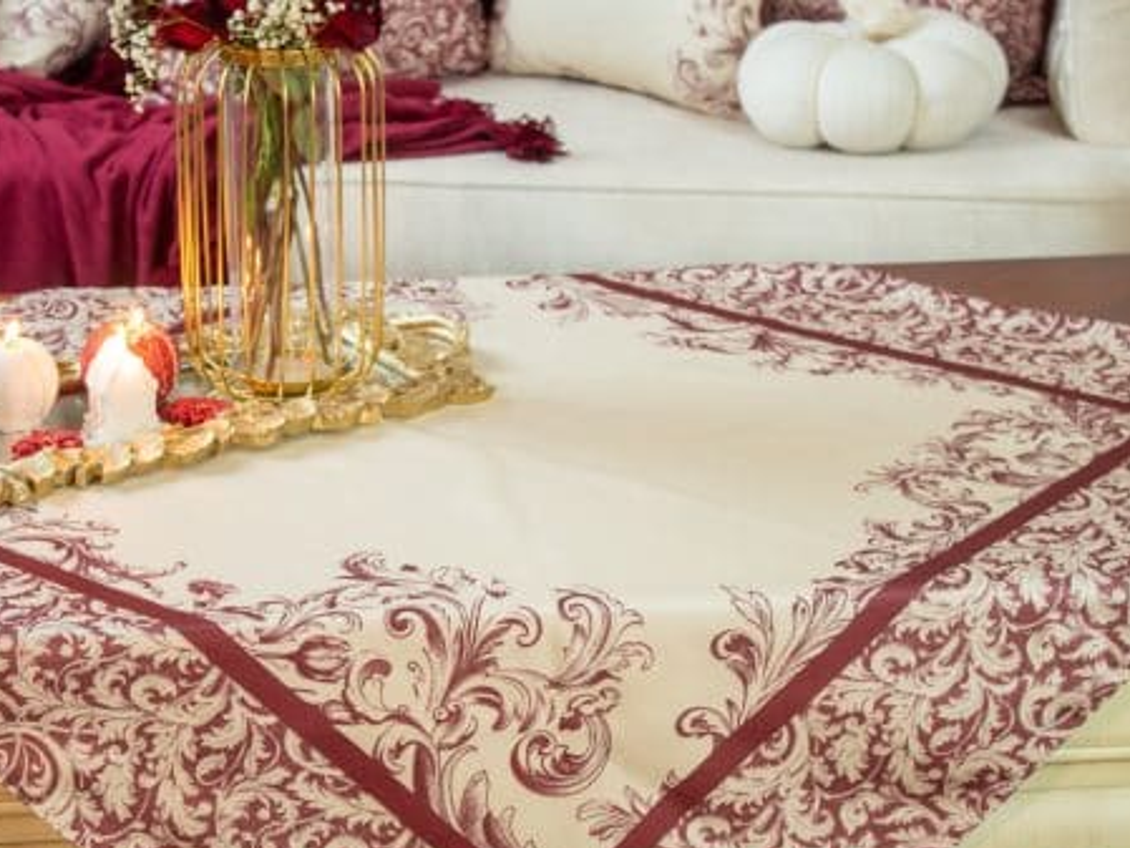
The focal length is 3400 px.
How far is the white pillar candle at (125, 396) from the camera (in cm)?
235.3
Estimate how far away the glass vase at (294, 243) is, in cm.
241.9
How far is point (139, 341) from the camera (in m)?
2.397
